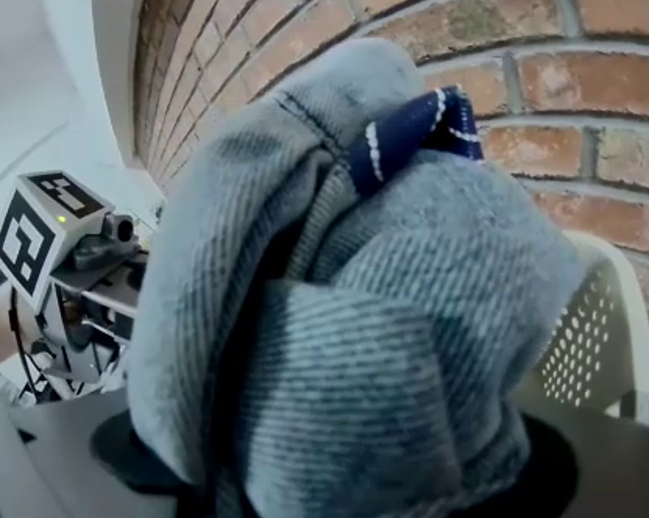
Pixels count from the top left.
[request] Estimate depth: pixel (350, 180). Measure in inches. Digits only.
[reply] 2.8
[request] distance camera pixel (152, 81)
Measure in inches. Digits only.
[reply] 21.8
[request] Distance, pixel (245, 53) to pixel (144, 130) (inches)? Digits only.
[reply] 44.3
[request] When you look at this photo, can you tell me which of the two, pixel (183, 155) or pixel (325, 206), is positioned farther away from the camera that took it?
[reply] pixel (183, 155)
